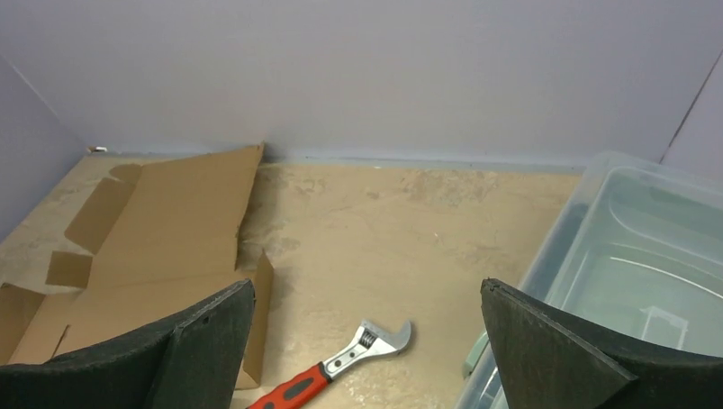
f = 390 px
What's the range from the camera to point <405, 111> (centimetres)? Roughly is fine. about 67 cm
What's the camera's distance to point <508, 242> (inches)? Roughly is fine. about 23 in
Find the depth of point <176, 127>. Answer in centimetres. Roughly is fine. about 83 cm
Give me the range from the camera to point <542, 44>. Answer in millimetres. about 534 mm
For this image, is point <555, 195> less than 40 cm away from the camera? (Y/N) N
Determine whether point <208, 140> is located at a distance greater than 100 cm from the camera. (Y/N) N
